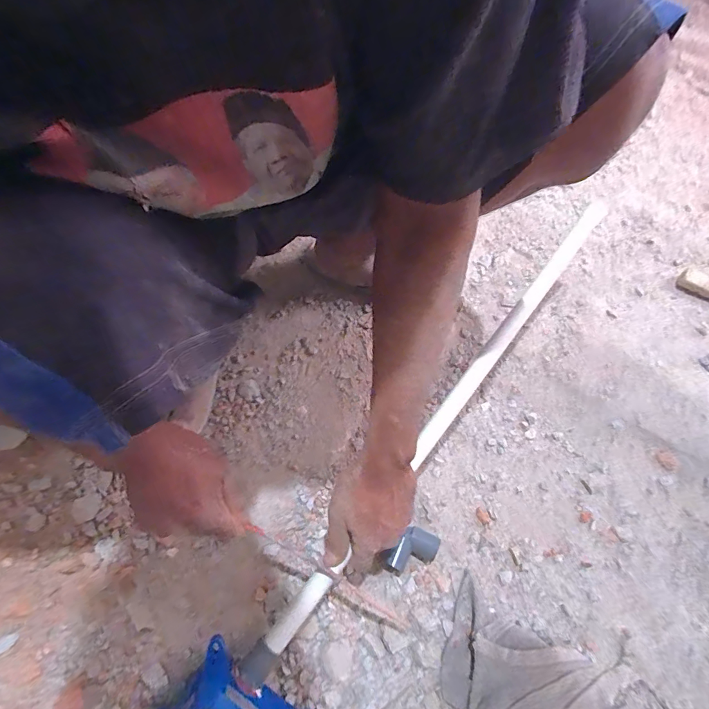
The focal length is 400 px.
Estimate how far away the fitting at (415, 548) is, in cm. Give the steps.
Opposite edges: (391, 572), (432, 533)
True size: about 7.1 cm
Size in the image = sqrt((432 - 391)^2 + (572 - 533)^2) = 57 px
Distance from the camera = focal length * true size / size in the image = 400 * 7.1 / 57 = 49.8 cm
